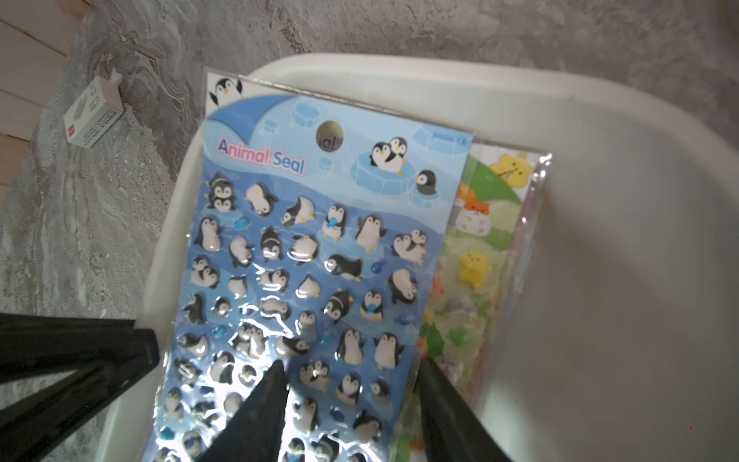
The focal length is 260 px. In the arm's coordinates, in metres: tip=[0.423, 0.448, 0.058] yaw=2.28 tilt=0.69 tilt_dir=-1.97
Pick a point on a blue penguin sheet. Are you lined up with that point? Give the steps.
Blue penguin sheet: at (312, 240)
Spot straight below the gripper: (359, 376)
Gap right in the image ≈ -0.012 m
Gap up in the image ≈ 0.046 m
Image right, in the arm's axes = (cos(yaw), sin(yaw)) = (cos(2.28), sin(2.28)) = (-0.651, 0.759)
Image up, in the arm's axes = (-sin(yaw), cos(yaw)) = (-0.759, -0.651)
Move = gap right × image right + gap up × image up = -0.012 × (-0.651, 0.759) + 0.046 × (-0.759, -0.651) = (-0.027, -0.039) m
New position = tip + move = (0.423, 0.448) + (-0.027, -0.039) = (0.396, 0.409) m
Length of the move = √((-0.027)² + (-0.039)²) = 0.047 m
Lined up (within 0.02 m)? 0.047 ≥ 0.02, so no
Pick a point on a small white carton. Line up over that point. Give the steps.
Small white carton: at (94, 111)
Spot straight below the gripper: (359, 376)
Gap right in the image ≈ -0.258 m
Gap up in the image ≈ 0.162 m
Image right, in the arm's axes = (cos(yaw), sin(yaw)) = (cos(2.28), sin(2.28)) = (-0.651, 0.759)
Image up, in the arm's axes = (-sin(yaw), cos(yaw)) = (-0.759, -0.651)
Move = gap right × image right + gap up × image up = -0.258 × (-0.651, 0.759) + 0.162 × (-0.759, -0.651) = (0.045, -0.301) m
New position = tip + move = (0.423, 0.448) + (0.045, -0.301) = (0.468, 0.147) m
Length of the move = √(0.045² + (-0.301)²) = 0.304 m
Lined up before the move (within 0.02 m)? 0.304 ≥ 0.02, so no
